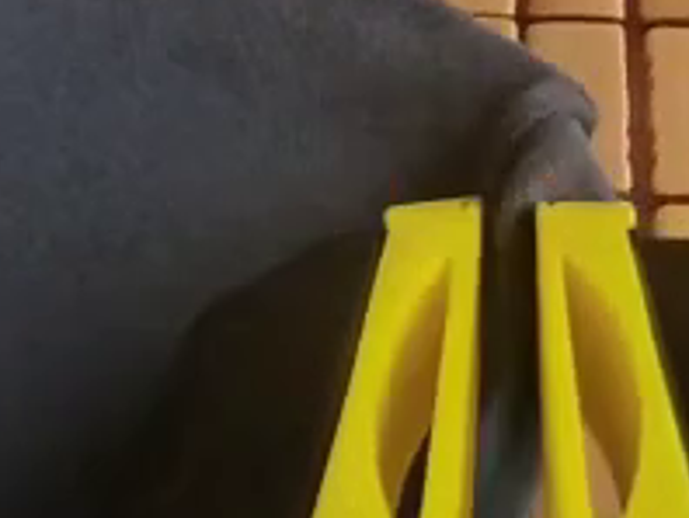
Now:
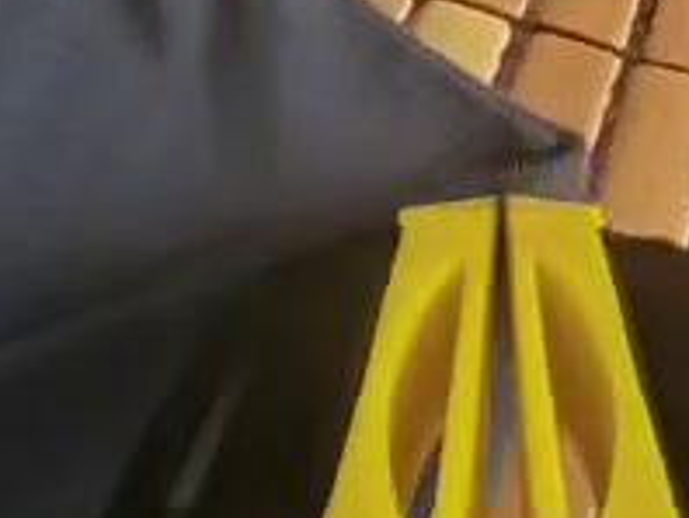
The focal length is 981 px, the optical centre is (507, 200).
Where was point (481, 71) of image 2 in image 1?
out of view
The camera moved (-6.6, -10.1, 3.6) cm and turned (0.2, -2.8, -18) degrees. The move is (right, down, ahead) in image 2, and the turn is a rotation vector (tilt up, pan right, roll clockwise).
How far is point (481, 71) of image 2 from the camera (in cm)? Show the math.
Match in image 1: out of view, so can't triangulate
Depth ~ 20.4 cm
